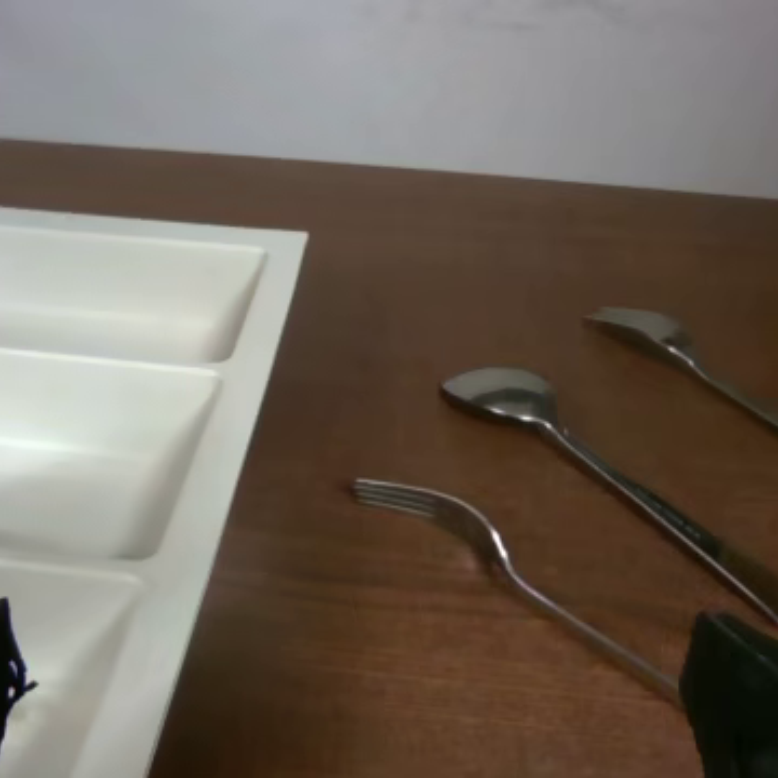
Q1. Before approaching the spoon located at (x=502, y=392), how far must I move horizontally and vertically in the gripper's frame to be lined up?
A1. right by 3.1 inches, down by 3.1 inches

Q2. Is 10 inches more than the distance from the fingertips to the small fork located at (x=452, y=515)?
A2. yes

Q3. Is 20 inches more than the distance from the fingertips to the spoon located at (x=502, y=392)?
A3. yes

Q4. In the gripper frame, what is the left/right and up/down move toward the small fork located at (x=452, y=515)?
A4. right by 1.8 inches, down by 4.2 inches

